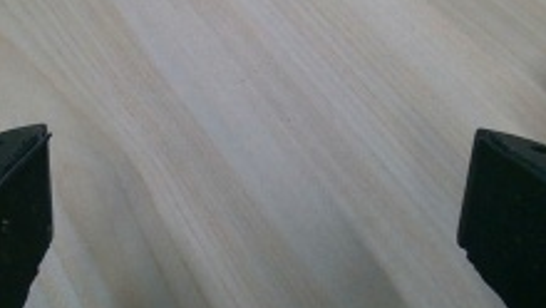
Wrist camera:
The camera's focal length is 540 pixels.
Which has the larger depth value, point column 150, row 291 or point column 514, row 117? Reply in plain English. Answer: Point column 514, row 117 is farther.
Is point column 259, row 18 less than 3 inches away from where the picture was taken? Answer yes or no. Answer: no
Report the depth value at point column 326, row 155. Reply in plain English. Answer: Roughly 5.4 inches from the viewpoint.
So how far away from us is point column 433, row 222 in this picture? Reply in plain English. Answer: Its depth is about 5.3 inches.
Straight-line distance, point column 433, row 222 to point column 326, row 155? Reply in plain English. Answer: It comes to 1.1 inches.
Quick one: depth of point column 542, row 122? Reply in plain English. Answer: Roughly 5.8 inches.
